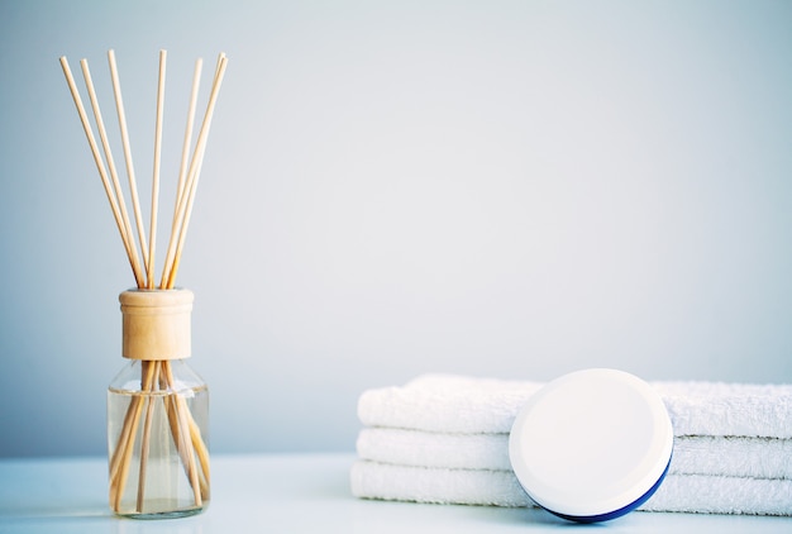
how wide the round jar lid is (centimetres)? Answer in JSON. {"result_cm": 8.4}
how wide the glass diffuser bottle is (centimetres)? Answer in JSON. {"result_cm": 5.2}
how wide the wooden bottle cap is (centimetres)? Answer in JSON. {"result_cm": 3.7}
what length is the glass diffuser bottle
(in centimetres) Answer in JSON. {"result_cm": 11.9}
